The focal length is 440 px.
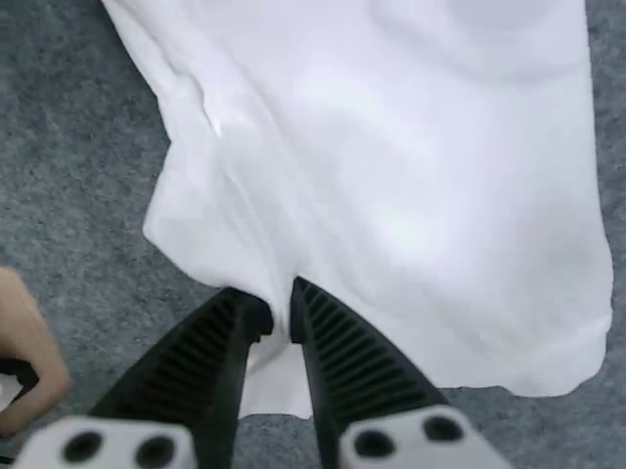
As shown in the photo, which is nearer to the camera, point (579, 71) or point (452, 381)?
point (579, 71)

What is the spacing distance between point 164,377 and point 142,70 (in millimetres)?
104

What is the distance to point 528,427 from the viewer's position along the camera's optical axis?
0.23 metres

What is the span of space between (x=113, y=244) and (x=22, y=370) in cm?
9.7

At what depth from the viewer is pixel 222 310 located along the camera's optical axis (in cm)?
11.2

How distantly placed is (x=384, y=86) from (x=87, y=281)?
0.509 feet

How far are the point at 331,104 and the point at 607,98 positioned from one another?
0.09 m

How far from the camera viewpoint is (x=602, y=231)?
165 millimetres

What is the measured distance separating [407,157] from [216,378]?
99 millimetres

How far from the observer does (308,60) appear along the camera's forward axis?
0.14 m

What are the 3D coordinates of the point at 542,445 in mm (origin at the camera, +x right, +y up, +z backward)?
(124, -115, -234)

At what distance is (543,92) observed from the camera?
0.481ft

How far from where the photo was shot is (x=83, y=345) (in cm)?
22.3

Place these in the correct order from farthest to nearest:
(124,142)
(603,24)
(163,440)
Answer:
1. (124,142)
2. (603,24)
3. (163,440)

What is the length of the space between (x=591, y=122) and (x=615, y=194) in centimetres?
3.3

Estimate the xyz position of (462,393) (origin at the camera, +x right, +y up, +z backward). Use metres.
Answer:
(0.076, -0.081, -0.219)

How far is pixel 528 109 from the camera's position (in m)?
0.15

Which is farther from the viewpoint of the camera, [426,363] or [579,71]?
[426,363]

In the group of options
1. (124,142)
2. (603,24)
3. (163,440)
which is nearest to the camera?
(163,440)

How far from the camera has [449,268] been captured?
166mm

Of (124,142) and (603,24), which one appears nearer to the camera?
(603,24)

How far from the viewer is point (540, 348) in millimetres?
174

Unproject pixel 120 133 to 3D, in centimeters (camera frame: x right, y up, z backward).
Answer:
(-7.0, 3.6, -16.7)
